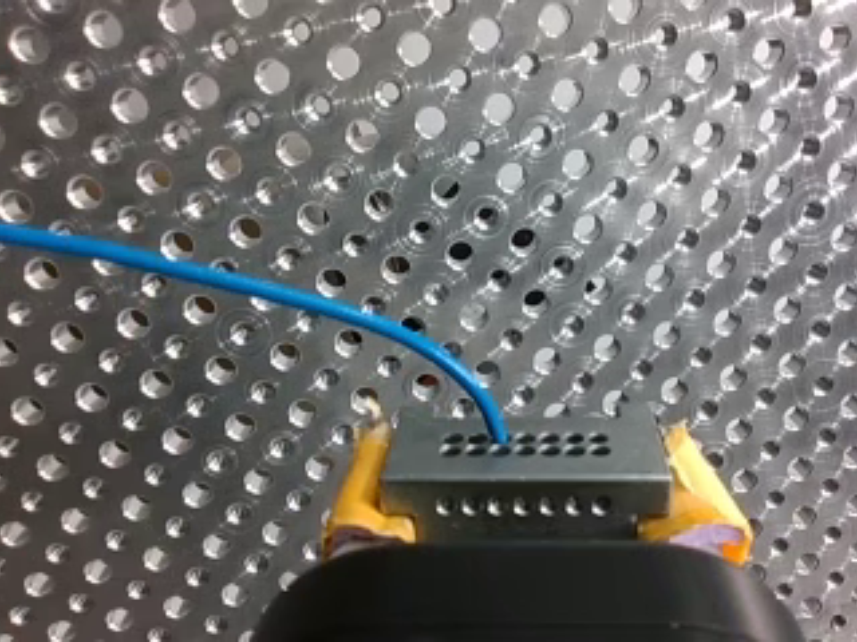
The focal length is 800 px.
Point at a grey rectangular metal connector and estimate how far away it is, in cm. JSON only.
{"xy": [566, 485], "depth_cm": 11.1}
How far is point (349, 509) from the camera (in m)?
0.113
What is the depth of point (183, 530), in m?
0.270
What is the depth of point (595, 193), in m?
0.244
